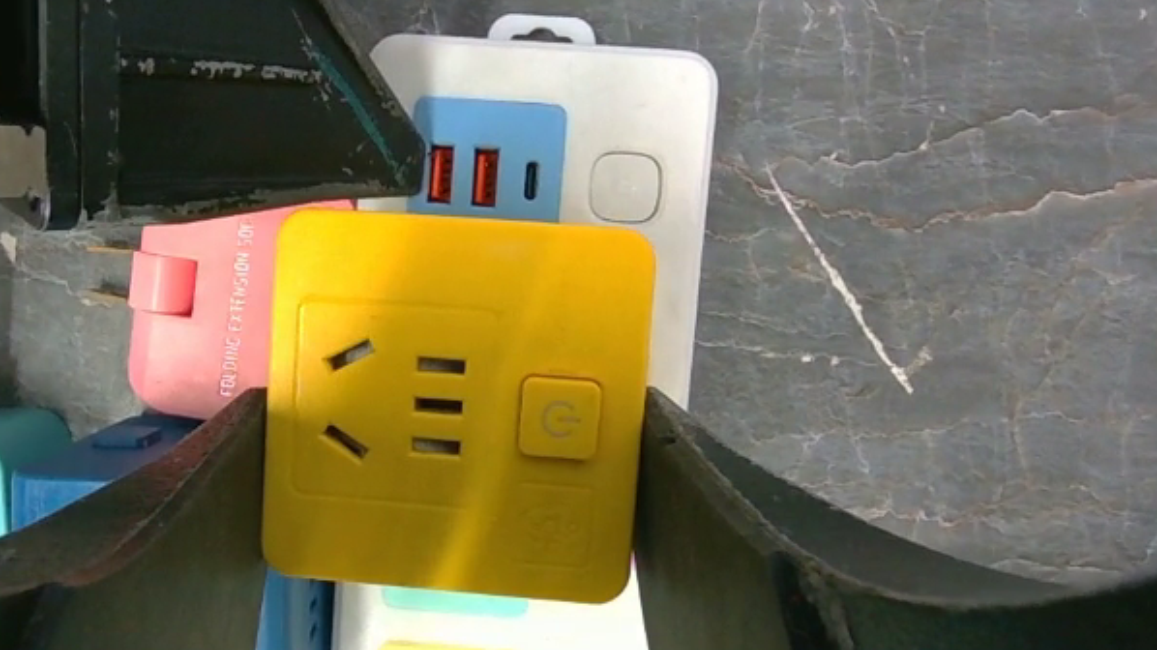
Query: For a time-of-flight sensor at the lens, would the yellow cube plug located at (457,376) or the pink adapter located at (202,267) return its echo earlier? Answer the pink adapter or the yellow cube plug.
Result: the yellow cube plug
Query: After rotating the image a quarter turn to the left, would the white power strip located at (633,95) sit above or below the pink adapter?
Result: above
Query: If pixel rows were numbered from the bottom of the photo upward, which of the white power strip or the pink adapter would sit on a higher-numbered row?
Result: the white power strip
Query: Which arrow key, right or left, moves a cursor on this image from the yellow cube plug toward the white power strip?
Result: right
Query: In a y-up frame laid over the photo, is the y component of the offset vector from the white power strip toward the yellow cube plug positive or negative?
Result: negative
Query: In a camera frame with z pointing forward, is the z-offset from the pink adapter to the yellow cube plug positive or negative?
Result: negative
